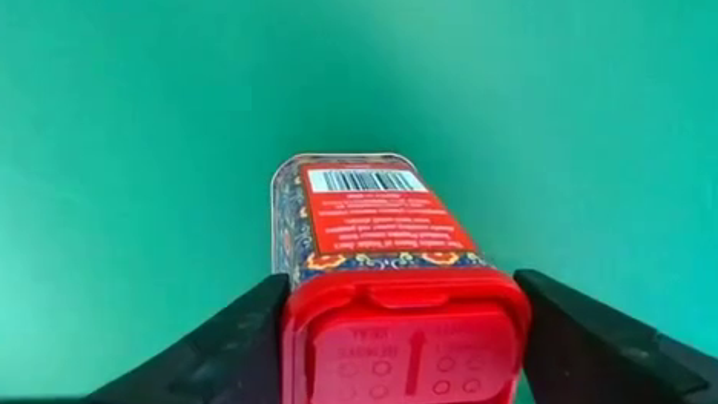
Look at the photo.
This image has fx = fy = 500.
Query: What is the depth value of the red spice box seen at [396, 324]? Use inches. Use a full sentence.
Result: The z-distance from the camera to the red spice box seen at [396, 324] is 3.3 inches.
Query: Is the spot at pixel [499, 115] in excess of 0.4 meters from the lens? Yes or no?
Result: no
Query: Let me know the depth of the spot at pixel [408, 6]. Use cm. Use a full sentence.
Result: The spot at pixel [408, 6] appears at a camera distance of 16.5 centimeters.
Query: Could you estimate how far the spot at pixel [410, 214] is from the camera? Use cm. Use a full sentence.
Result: Looking through the camera, the spot at pixel [410, 214] is about 11.2 centimeters away.
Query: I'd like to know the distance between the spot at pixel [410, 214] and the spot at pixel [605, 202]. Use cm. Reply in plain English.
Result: Straight-line distance, the spot at pixel [410, 214] to the spot at pixel [605, 202]: 10.7 centimeters.
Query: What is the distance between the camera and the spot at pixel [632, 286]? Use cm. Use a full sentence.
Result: The spot at pixel [632, 286] lies at roughly 19.3 centimeters from the camera.
